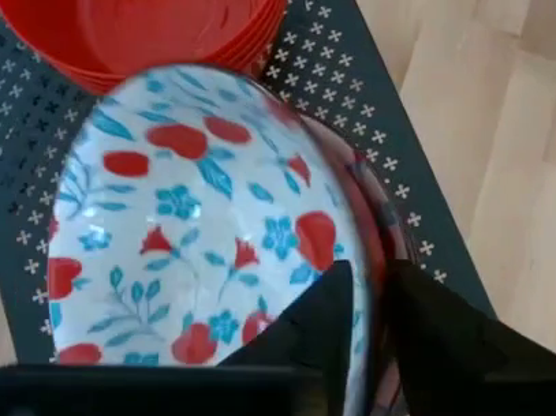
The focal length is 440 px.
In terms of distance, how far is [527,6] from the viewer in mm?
419

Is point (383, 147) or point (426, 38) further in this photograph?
point (426, 38)

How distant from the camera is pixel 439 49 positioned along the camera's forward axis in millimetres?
417

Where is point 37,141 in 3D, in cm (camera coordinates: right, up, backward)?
(-13.2, 3.7, -25.9)

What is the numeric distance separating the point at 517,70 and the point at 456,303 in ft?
1.363

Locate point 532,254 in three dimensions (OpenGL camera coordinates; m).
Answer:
(0.228, -0.042, -0.374)

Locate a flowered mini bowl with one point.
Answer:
(193, 227)

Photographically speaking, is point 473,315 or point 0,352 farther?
point 0,352

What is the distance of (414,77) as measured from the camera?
1.358 ft

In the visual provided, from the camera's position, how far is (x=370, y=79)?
25.4cm

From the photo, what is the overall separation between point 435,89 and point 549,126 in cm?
11.5

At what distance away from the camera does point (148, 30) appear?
0.237m

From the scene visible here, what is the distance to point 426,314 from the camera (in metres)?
0.073

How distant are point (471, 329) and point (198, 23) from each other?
8.46 inches

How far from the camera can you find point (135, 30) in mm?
238

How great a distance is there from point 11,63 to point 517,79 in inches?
16.16

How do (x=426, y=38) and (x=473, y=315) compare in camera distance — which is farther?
(x=426, y=38)

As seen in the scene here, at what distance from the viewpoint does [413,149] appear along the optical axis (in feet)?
0.800
